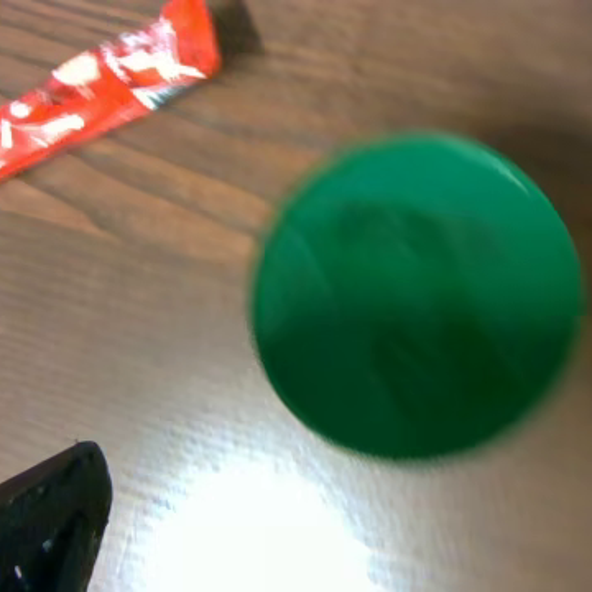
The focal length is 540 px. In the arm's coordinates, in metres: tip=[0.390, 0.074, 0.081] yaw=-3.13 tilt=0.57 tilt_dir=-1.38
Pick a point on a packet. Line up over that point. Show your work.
Packet: pixel (119, 79)
Spot straight below the gripper: (377, 465)
Gap right in the picture ≈ -0.099 m
Gap up in the picture ≈ 0.123 m
Picture right, in the arm's axes = (cos(yaw), sin(yaw)) = (cos(-3.13), sin(-3.13)) = (-1.000, -0.012)
Picture up, in the arm's axes = (-sin(yaw), cos(yaw)) = (0.012, -1.000)
Move = gap right * picture right + gap up * picture up = -0.099 * (-1.000, -0.012) + 0.123 * (0.012, -1.000) = (0.100, -0.122) m
Target = tip + move = (0.390, 0.074) + (0.100, -0.122) = (0.490, -0.048) m
Distance to move = sqrt(0.100^2 + (-0.122)^2) = 0.158 m
Lined up to begin with (within 0.02 m)? 0.158 >= 0.02, so no
